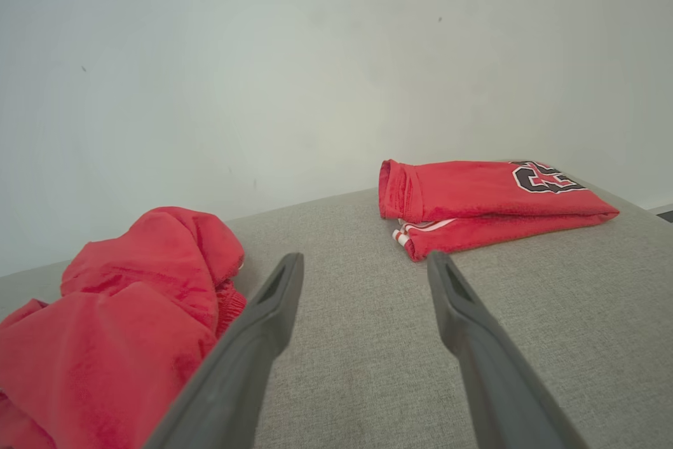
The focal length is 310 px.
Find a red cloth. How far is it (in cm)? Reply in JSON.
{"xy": [485, 202], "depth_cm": 29.7}
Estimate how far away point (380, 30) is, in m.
0.51
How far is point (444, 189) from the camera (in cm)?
32.7
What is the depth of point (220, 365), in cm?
6.6
